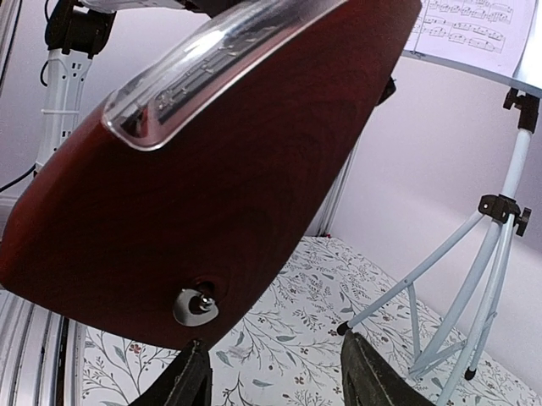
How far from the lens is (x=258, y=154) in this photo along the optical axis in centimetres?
9.0

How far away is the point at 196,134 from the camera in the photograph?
7.8 cm

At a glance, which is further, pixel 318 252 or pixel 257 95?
pixel 318 252

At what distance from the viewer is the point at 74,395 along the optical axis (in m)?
0.204

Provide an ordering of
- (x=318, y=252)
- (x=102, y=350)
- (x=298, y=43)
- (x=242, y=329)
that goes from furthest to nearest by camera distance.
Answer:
(x=318, y=252), (x=242, y=329), (x=102, y=350), (x=298, y=43)

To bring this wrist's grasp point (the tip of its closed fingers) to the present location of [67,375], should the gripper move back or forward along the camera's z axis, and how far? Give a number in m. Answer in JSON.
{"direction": "forward", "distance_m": 0.128}

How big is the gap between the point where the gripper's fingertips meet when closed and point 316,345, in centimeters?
36.7

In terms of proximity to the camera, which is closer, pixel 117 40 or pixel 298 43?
pixel 298 43

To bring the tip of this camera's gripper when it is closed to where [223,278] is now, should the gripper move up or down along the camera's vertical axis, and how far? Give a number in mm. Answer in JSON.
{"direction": "up", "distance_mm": 23}

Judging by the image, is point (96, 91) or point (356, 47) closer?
point (356, 47)

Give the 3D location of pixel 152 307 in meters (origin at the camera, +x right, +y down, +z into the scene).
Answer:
(-0.043, 0.038, 0.093)

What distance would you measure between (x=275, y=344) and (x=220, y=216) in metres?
0.364

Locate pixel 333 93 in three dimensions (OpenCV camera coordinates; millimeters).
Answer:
(22, -38, 95)

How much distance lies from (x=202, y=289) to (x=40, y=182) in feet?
0.219

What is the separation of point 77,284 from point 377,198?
2.728ft

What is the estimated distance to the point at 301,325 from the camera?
1.480ft

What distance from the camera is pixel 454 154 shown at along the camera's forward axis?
60.5cm

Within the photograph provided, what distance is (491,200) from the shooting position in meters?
0.282

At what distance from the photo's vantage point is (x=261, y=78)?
0.080 metres

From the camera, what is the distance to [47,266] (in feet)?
0.222

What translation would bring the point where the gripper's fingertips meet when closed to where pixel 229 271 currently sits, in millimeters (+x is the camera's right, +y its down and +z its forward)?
(-17, -26, 11)

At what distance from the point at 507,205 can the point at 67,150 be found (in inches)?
15.00

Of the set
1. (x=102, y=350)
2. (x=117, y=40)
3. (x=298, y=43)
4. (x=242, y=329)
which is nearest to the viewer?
(x=298, y=43)

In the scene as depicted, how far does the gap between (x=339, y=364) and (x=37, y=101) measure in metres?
0.789

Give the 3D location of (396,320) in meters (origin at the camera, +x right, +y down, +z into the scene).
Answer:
(0.258, 0.247, 0.522)

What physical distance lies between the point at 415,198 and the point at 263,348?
1.813ft

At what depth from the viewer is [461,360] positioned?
23.0cm
